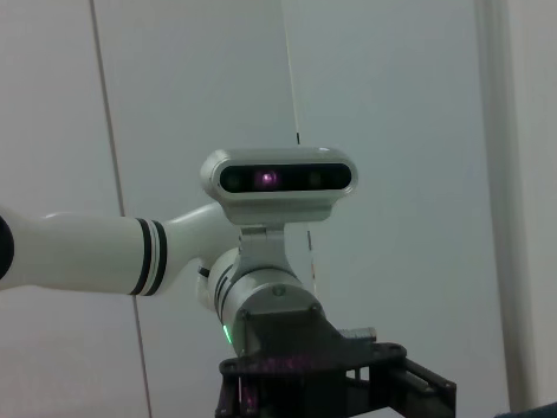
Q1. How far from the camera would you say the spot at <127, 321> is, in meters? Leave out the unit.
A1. 1.56

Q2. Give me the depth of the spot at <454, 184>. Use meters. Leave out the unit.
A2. 1.44

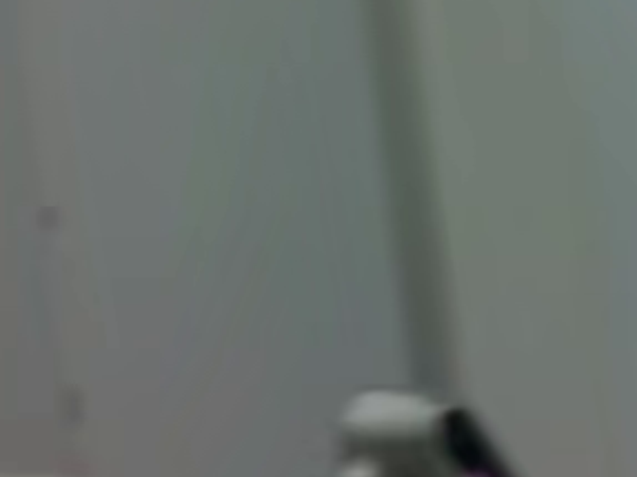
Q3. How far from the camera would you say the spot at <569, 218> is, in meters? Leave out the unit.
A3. 1.13

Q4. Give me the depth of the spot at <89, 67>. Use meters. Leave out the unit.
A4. 1.54

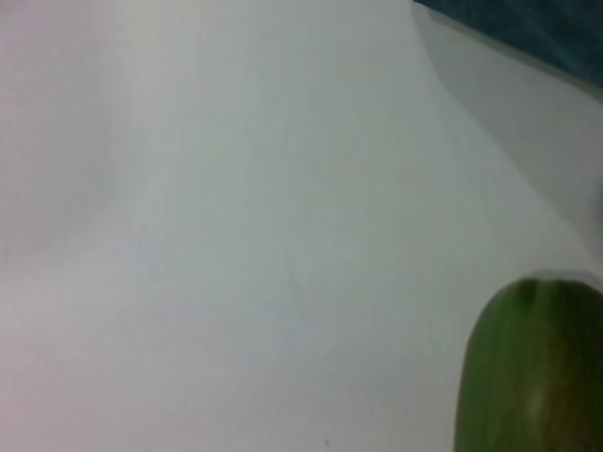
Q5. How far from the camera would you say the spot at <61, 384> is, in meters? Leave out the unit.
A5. 0.23

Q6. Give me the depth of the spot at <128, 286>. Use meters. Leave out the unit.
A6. 0.23

